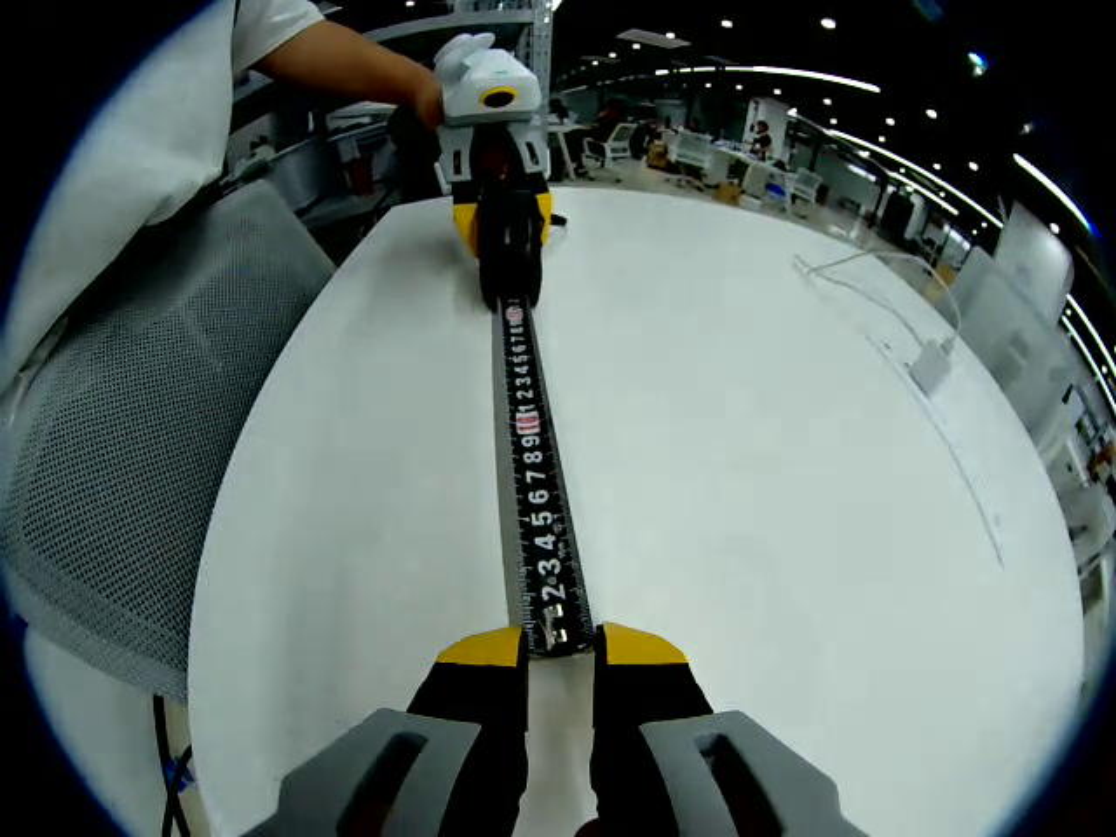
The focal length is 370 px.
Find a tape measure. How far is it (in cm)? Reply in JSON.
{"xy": [551, 585], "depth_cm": 12.7}
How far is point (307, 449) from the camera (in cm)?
17.0
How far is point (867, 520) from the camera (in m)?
0.157
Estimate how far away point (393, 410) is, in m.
0.188
